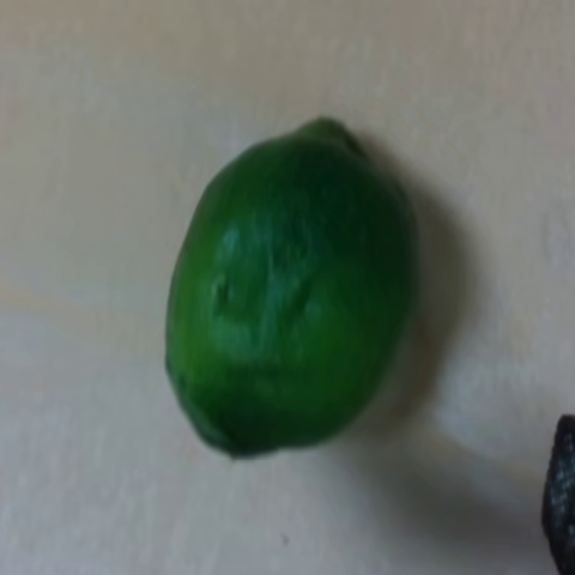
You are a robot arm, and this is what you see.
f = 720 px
(1) How wide does the hand have to open to take the fruit? (Unit: mm)
Solution: 58
(2) Give an estimate of the overall length of the fruit. (Unit: mm)
Solution: 91
(3) What depth would a depth sensor at the camera report for the fruit? (Unit: mm)
Solution: 159
